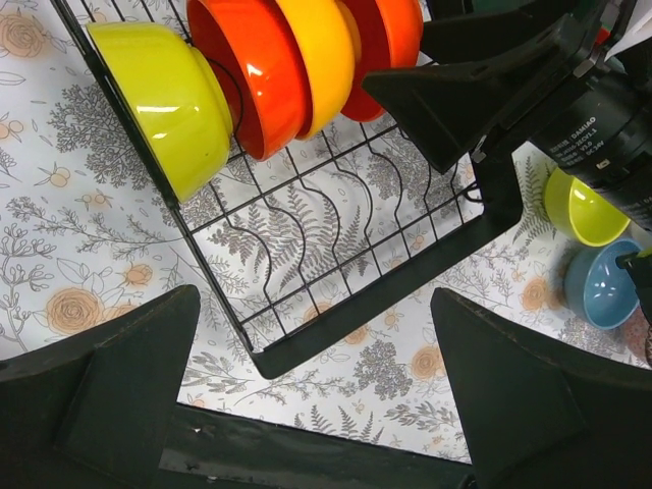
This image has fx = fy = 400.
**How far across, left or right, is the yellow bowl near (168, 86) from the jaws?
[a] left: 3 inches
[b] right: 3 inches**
a

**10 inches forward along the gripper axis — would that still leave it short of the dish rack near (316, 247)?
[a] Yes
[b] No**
b

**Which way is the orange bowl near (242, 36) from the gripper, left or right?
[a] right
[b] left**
b

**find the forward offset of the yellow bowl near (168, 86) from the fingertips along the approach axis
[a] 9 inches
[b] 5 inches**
b

